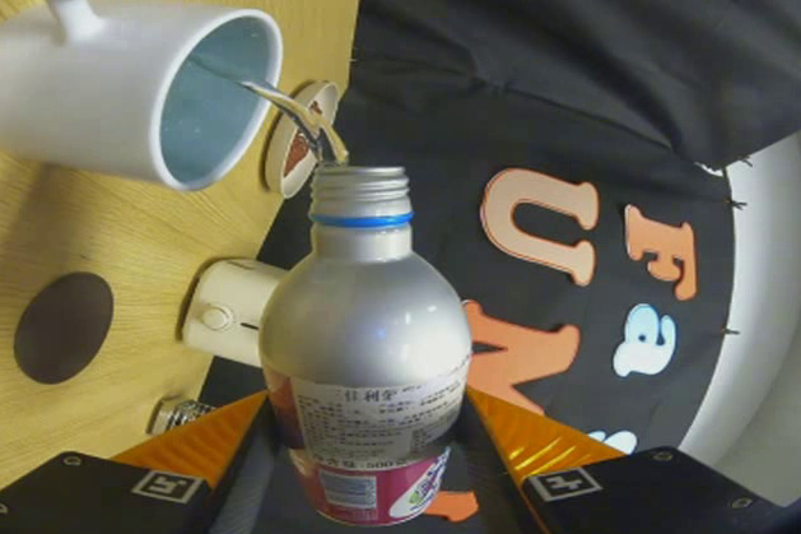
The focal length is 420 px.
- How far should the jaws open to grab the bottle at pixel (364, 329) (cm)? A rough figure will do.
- 6 cm.
